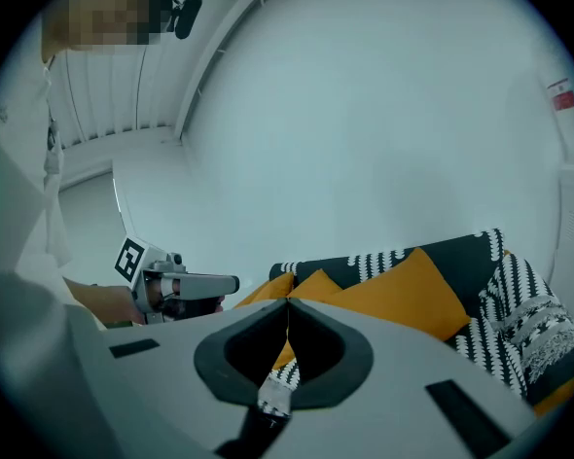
The distance from the camera to the spot at 384,246 comes out to seventy centimetres.
Of the spot at 306,238 and the spot at 250,197, the one sitting further away is the spot at 250,197.
The scene depth at the spot at 260,266 is one hundred fifty-four centimetres.
The camera is separated from the spot at 412,173 by fifty-one centimetres.
